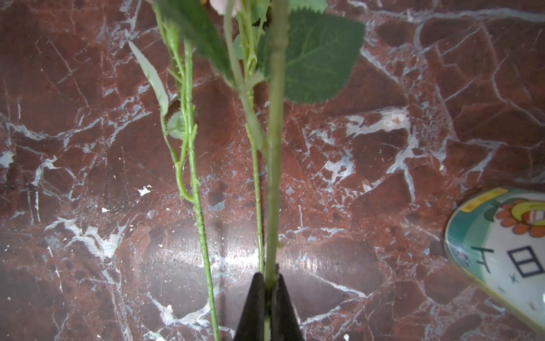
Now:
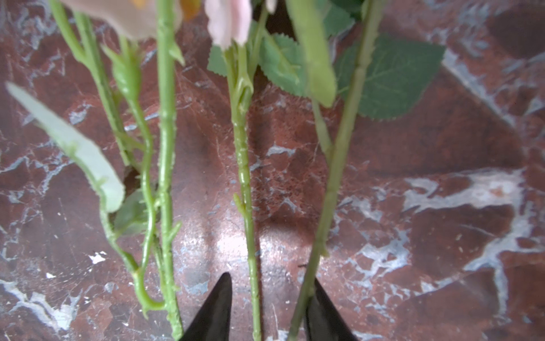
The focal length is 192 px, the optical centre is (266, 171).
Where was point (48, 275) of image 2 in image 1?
[103, 210]
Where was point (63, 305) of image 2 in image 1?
[111, 235]
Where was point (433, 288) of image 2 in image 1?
[370, 188]
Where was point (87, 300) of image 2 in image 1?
[131, 228]
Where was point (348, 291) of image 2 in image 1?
[319, 197]
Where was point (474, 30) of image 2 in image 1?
[369, 33]
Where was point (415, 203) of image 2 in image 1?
[353, 131]
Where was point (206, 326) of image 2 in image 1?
on the gripper
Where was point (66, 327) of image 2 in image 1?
[111, 255]
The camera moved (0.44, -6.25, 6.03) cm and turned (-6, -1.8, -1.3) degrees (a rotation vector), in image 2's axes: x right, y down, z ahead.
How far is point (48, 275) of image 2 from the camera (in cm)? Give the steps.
Same point in image 1: (103, 210)
Lens distortion: small, but non-square pixels can throw off triangulation
Depth by eye ~ 14.8 cm
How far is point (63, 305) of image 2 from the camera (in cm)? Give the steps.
Same point in image 1: (111, 235)
Lens distortion: small, but non-square pixels can throw off triangulation
Depth by eye ~ 15.3 cm
